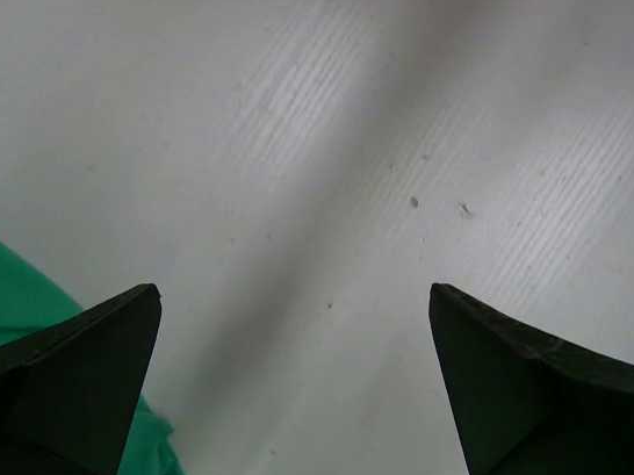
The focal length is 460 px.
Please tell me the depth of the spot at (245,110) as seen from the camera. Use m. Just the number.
0.242
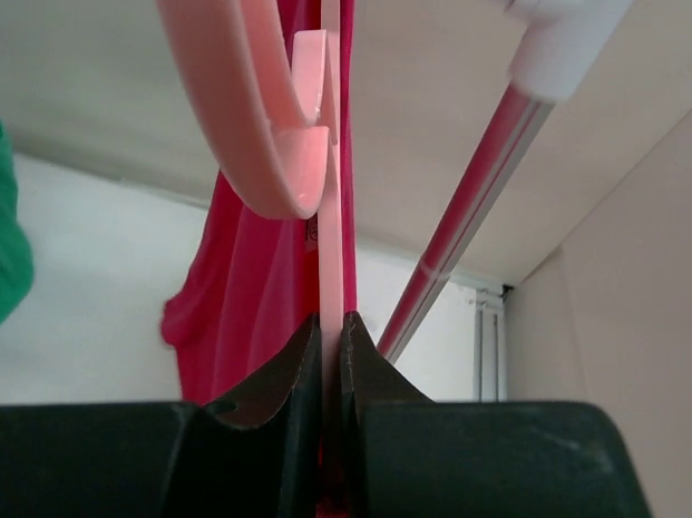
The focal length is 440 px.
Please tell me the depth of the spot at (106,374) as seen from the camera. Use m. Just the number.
0.609
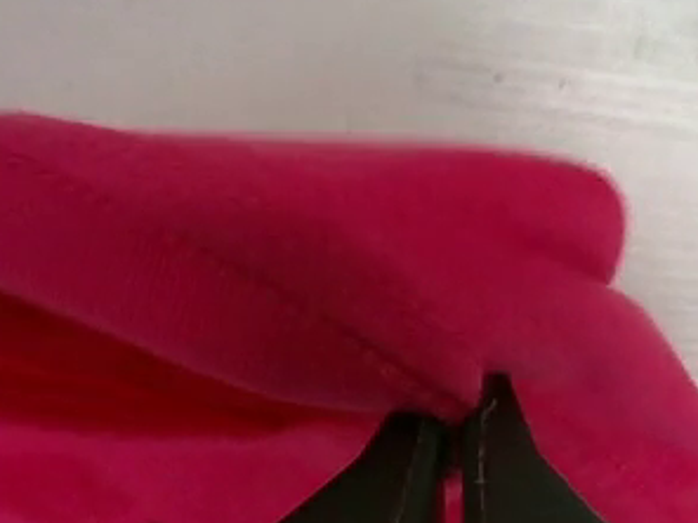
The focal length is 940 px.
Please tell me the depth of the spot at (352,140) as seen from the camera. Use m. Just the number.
0.273
